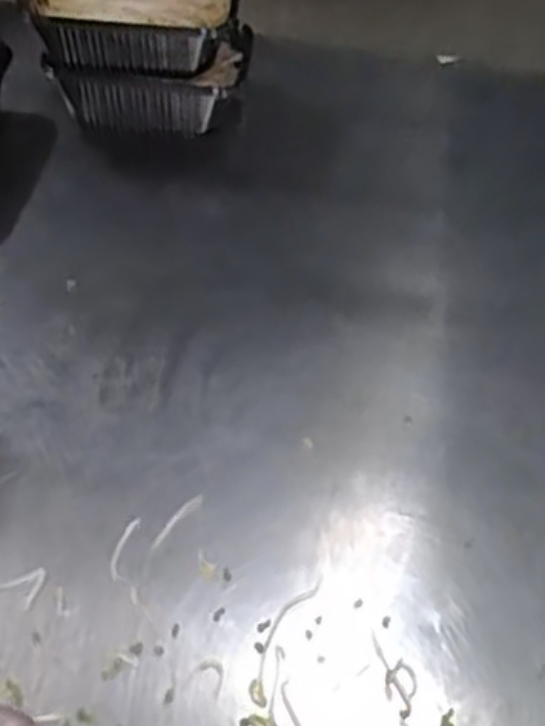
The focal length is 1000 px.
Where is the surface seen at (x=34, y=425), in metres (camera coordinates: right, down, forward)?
(-0.165, 0.043, 0.695)

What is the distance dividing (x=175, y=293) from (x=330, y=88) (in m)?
0.318

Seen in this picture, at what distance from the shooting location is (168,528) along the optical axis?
64.9 cm

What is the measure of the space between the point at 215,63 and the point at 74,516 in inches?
17.63

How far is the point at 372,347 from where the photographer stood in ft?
2.544

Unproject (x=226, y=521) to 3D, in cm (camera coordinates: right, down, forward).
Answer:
(-3.0, 10.2, 65.6)

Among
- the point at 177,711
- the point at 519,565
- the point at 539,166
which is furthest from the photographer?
the point at 539,166

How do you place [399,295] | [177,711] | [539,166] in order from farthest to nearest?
[539,166]
[399,295]
[177,711]

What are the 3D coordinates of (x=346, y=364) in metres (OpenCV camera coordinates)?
(0.055, 0.001, 0.759)

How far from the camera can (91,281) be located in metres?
0.793

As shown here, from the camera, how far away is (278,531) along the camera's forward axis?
65.2cm

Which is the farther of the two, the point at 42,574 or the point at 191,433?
the point at 191,433

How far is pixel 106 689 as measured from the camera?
1.893 ft

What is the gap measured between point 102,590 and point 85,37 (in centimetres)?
47.9

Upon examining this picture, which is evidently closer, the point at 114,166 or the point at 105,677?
the point at 105,677

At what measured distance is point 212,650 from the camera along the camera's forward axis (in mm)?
599

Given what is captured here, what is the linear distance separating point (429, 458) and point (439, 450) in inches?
0.47

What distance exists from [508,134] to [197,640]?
0.600 metres

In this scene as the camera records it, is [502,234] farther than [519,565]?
Yes

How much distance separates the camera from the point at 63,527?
0.638 metres

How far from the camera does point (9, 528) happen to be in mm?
638

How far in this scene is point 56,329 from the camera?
75.4 centimetres

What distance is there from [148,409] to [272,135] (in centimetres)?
33.5
